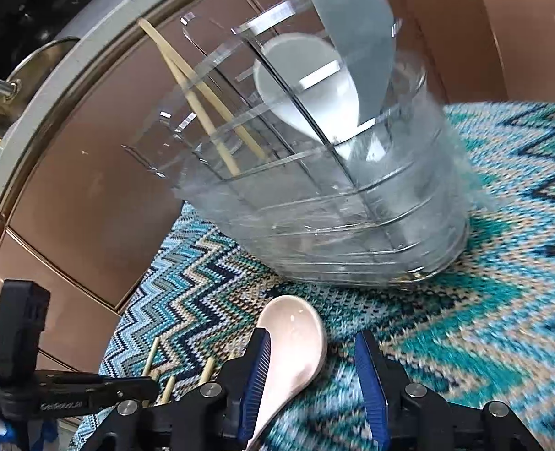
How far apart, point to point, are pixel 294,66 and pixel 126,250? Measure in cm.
46.7 cm
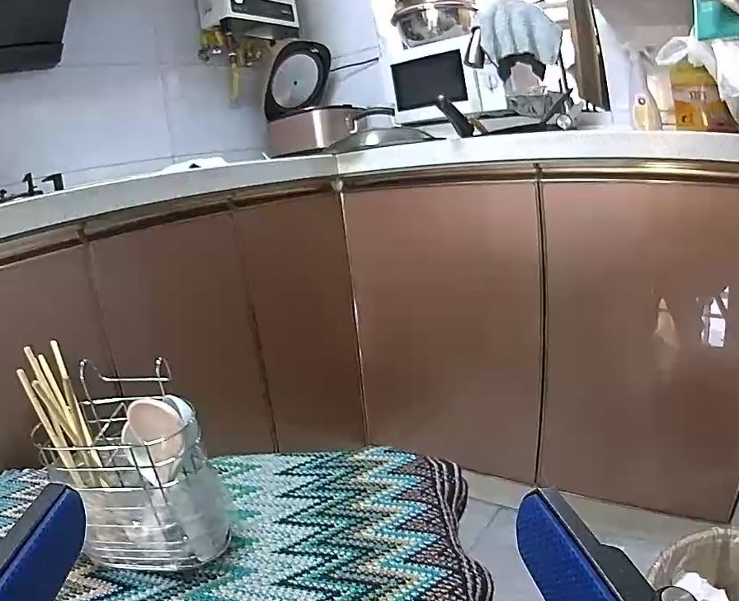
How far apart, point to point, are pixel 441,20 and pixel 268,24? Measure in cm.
55.3 cm
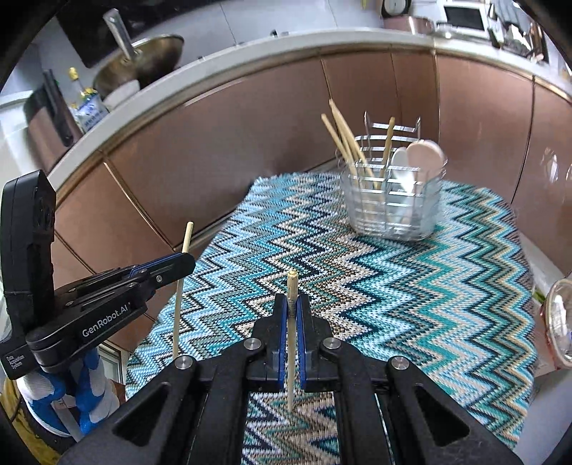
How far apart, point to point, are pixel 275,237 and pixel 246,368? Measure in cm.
33.5 cm
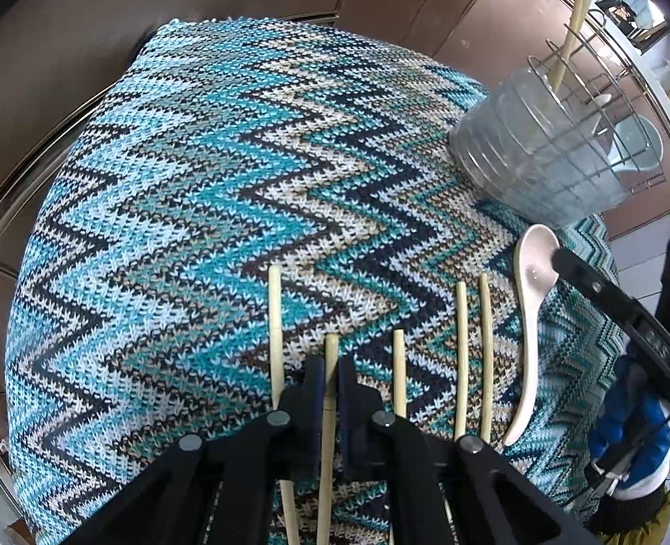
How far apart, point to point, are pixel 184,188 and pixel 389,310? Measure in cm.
12.1 cm
